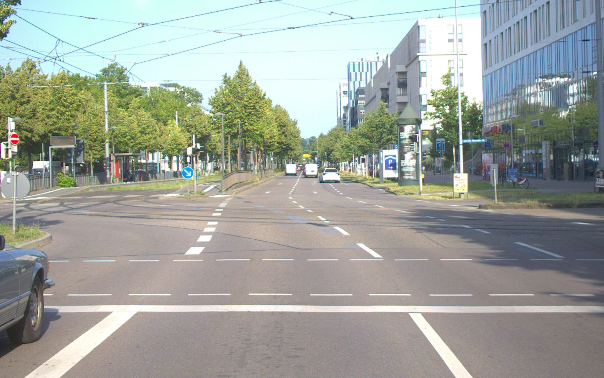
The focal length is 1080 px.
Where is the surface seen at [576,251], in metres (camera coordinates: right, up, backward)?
(4.79, -1.14, -18.68)

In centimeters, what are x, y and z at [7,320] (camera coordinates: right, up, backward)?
(-220, -101, -810)

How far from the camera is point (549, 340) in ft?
31.7

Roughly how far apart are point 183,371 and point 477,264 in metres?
9.27

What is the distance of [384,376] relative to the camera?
8.02m

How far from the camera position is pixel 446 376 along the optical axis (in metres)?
7.91

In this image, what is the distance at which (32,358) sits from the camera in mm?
8656

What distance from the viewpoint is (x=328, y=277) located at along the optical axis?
14795 mm

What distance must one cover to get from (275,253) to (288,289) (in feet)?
17.0

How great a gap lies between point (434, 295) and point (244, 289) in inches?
92.4

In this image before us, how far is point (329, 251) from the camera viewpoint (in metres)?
18.7

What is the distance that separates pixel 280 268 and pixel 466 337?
633 centimetres

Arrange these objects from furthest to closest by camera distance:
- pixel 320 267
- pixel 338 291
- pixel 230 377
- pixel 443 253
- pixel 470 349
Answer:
1. pixel 443 253
2. pixel 320 267
3. pixel 338 291
4. pixel 470 349
5. pixel 230 377

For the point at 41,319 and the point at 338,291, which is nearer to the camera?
the point at 41,319

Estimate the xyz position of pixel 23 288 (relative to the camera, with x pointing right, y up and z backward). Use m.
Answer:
(-2.14, -0.79, -8.34)

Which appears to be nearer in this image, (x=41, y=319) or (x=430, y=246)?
(x=41, y=319)

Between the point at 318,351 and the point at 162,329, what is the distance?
1.87 meters

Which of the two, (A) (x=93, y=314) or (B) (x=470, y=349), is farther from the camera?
(A) (x=93, y=314)

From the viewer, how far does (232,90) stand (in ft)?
243

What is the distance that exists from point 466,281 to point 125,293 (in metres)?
4.45

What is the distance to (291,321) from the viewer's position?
1080 centimetres

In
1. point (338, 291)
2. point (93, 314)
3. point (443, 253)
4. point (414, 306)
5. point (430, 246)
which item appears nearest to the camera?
point (93, 314)

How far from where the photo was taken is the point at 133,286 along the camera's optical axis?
13822 mm
